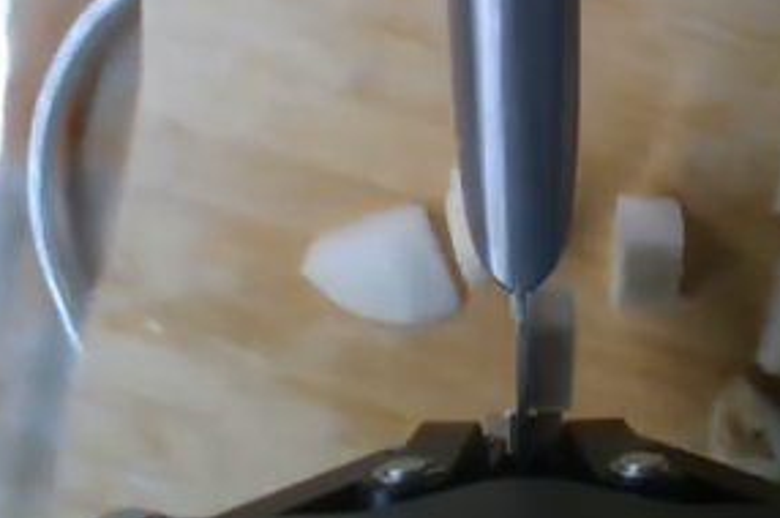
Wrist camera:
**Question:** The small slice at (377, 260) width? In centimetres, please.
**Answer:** 3

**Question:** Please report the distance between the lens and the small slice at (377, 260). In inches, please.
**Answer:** 13

